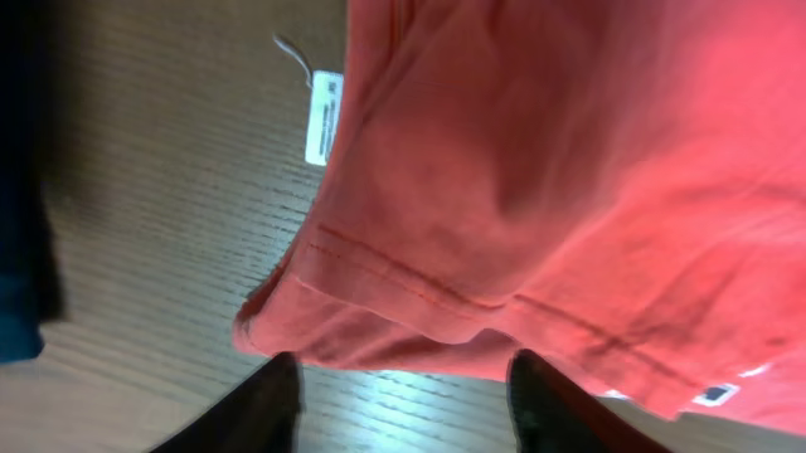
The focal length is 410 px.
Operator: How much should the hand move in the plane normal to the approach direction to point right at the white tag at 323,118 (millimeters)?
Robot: left 28 and up 43
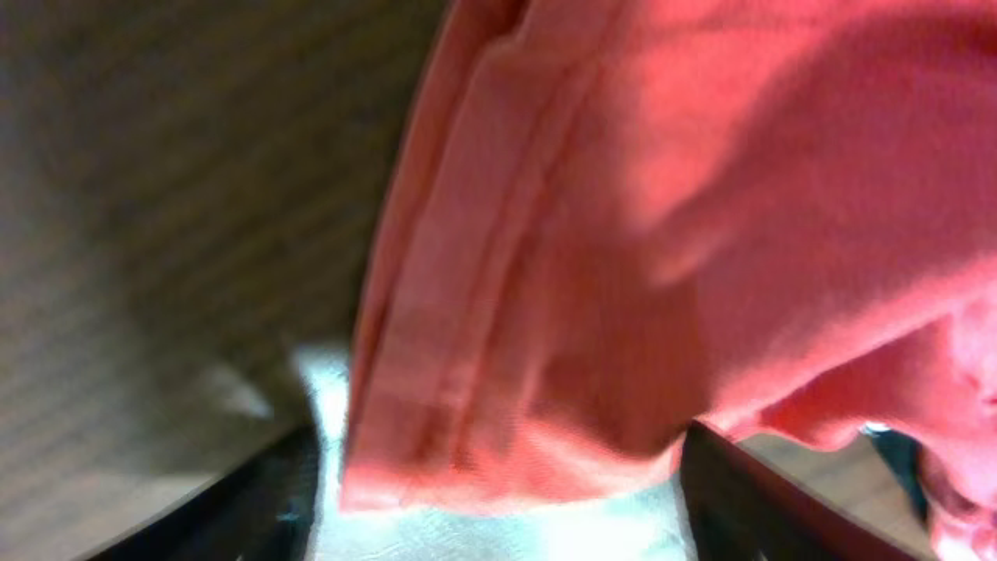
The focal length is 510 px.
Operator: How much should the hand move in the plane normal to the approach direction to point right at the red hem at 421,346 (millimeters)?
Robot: left 12 and up 24
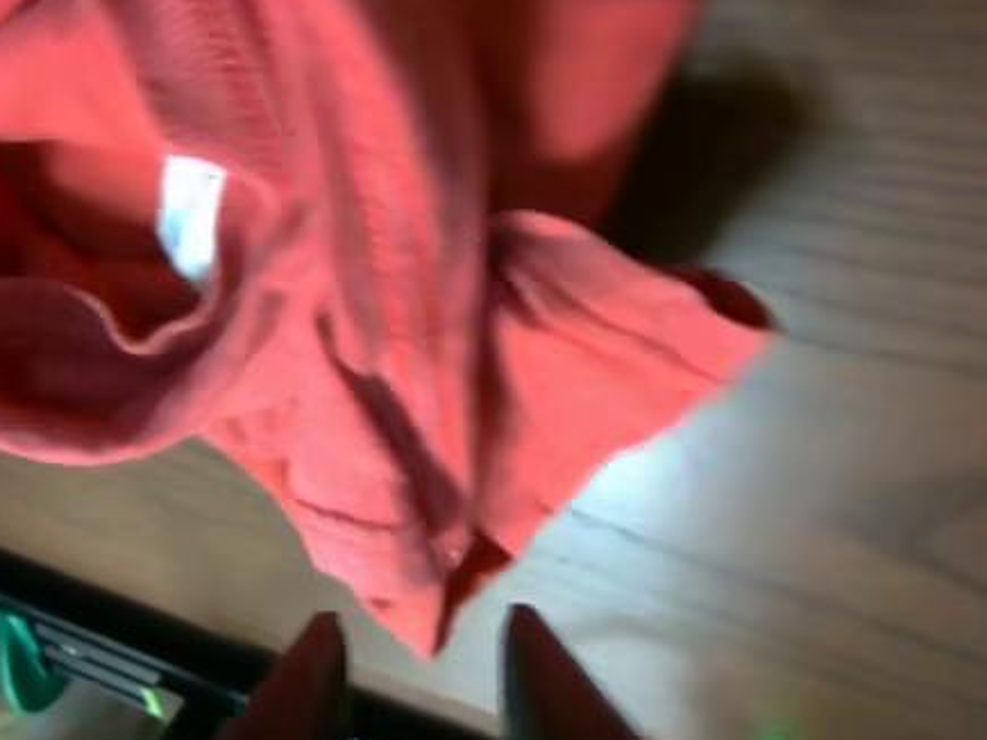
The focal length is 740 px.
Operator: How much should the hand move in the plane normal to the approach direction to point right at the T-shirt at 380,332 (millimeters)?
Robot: left 7 and up 28
